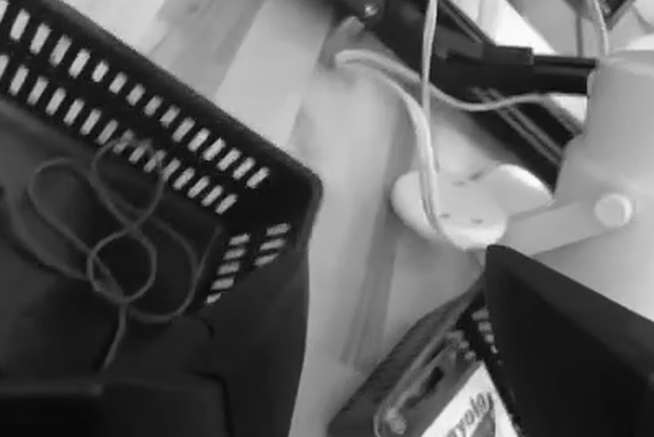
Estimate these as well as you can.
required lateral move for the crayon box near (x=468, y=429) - Right.
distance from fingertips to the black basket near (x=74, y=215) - 14.5 cm.
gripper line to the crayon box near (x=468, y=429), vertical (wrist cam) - Down 14.1 cm.
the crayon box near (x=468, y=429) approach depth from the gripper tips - 9.3 cm.
